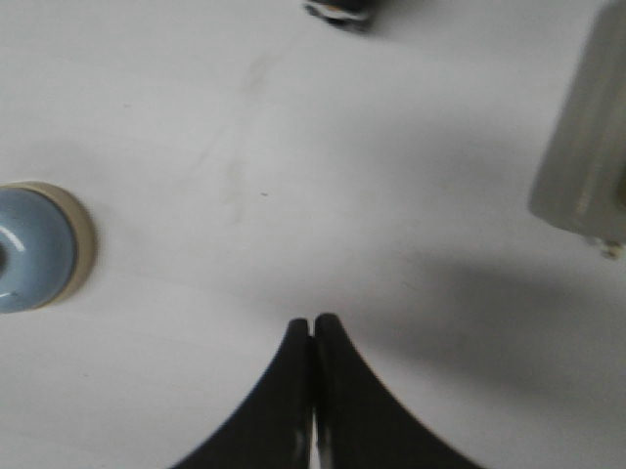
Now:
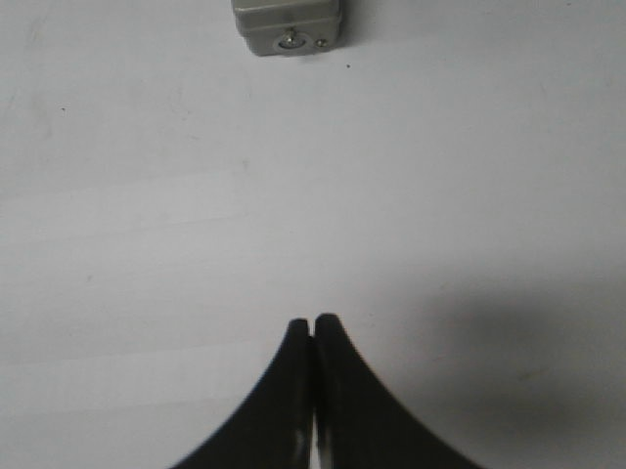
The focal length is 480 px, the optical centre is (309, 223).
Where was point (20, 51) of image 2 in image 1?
[219, 90]
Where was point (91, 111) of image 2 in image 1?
[293, 208]
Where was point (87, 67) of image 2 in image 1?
[303, 147]
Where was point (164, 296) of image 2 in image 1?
hidden
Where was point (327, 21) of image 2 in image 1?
out of view
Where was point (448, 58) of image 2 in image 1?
out of view
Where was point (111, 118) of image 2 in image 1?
[316, 226]
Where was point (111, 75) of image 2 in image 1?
[330, 169]
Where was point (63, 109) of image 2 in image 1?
[258, 193]
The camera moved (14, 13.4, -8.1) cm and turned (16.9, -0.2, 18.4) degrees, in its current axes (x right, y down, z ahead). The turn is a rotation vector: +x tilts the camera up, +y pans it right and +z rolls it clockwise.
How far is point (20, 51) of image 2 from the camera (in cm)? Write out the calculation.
In image 1: (219, 90)
Lens distortion: small
Corrected for the turn = (219, 90) rotated by (-16.9, 0.2, -18.4) degrees = (209, 266)
Disparity in y = 266 - 51 = 215 px
Pixels from centre = 266 - 223 = 43 px
Depth = (focal length * move down - pixels from centre * move ahead) / disparity = (480 * 13.4 - 43 * (-8.1)) / 215 = (6432 - (-348.3)) / 215 = 6780.3 / 215 = 31.5 cm
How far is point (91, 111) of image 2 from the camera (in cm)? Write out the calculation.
In image 1: (293, 208)
Lens distortion: small
Corrected for the turn = (293, 208) rotated by (-16.9, 0.2, -18.4) degrees = (313, 356)
Disparity in y = 356 - 111 = 245 px
Pixels from centre = 356 - 223 = 133 px
Depth = (focal length * move down - pixels from centre * move ahead) / disparity = (480 * 13.4 - 133 * (-8.1)) / 245 = (6432 - (-1077.3)) / 245 = 7509.3 / 245 = 30.7 cm
